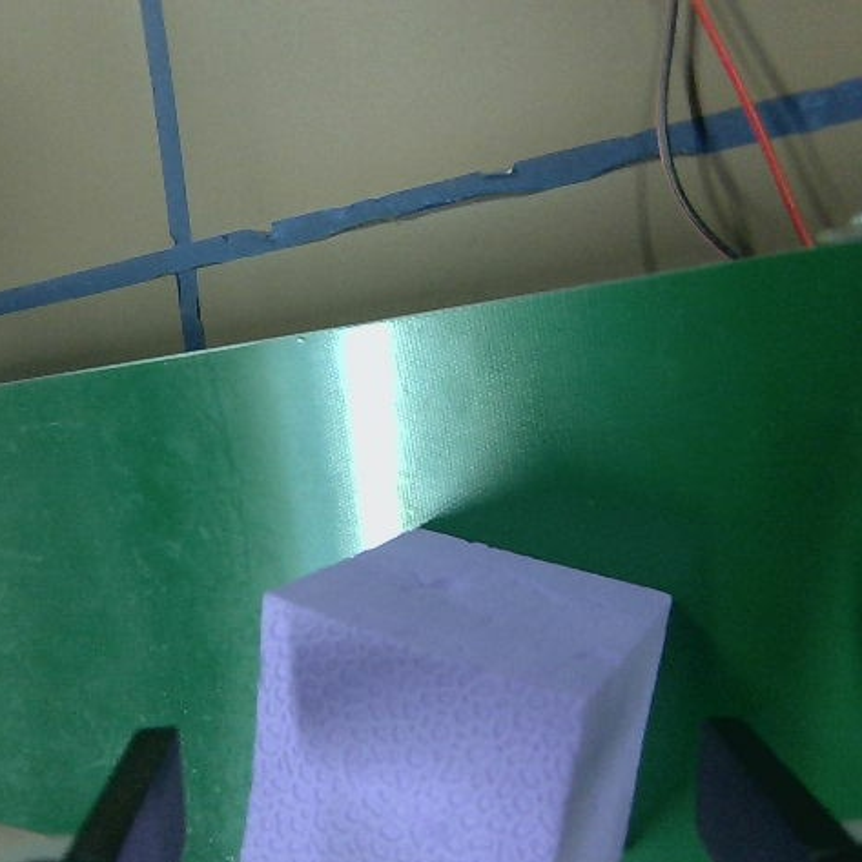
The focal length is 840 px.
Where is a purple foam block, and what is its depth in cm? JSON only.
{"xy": [454, 687], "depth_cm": 14.1}
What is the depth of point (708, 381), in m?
0.170
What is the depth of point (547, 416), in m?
0.187
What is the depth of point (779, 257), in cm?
16.1
